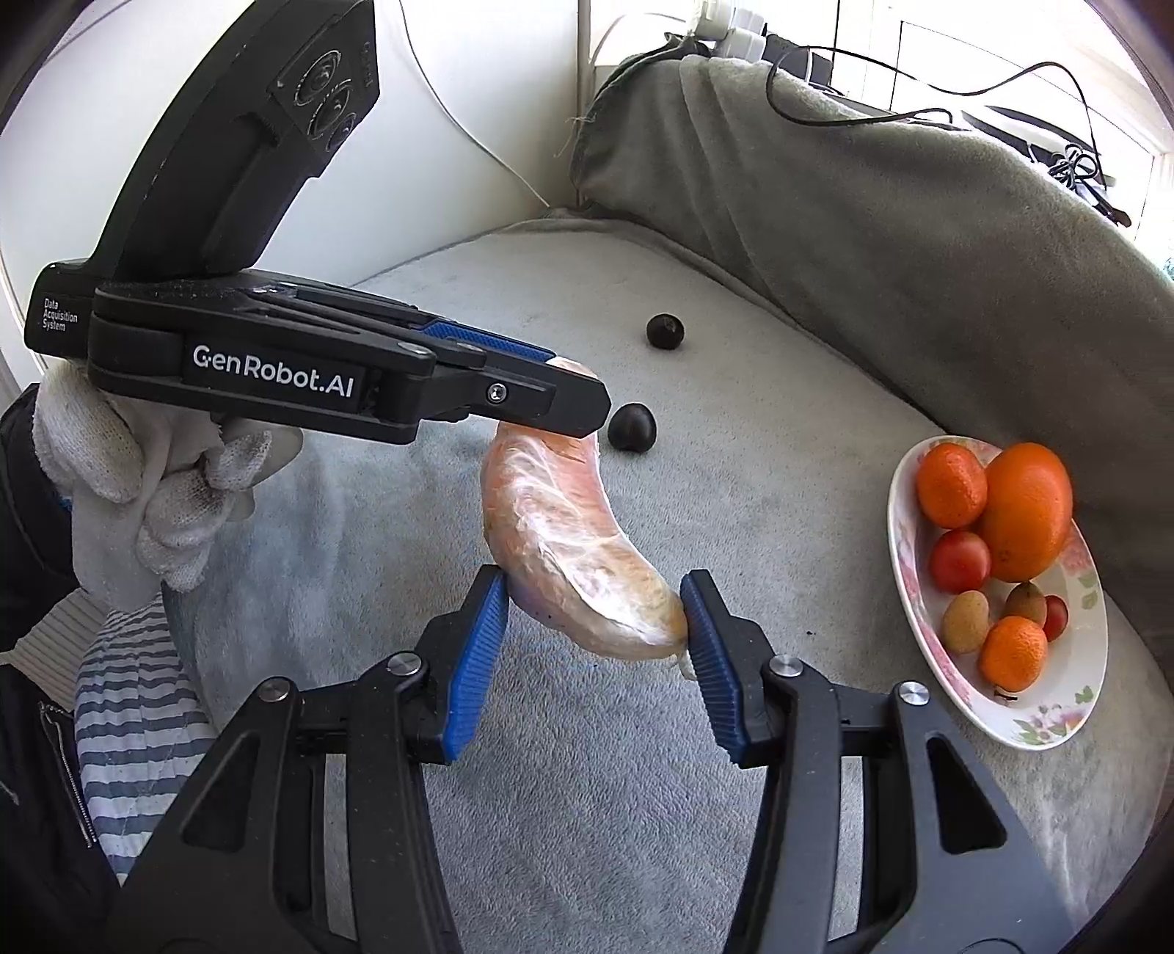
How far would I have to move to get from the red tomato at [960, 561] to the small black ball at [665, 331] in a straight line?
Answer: approx. 217 millimetres
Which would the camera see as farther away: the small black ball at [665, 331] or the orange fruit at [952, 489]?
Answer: the small black ball
